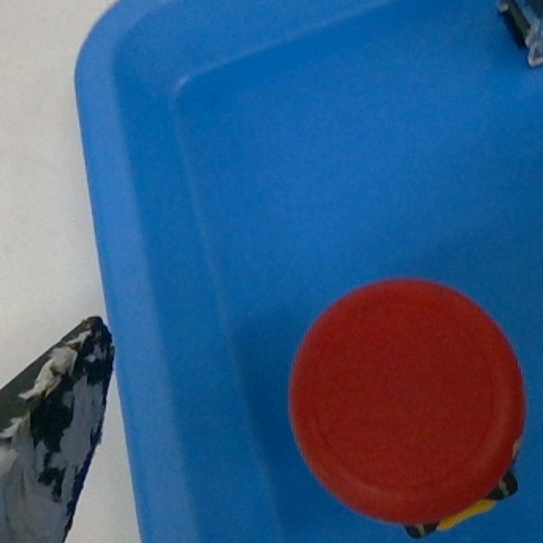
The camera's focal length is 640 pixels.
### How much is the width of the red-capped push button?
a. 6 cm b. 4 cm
b. 4 cm

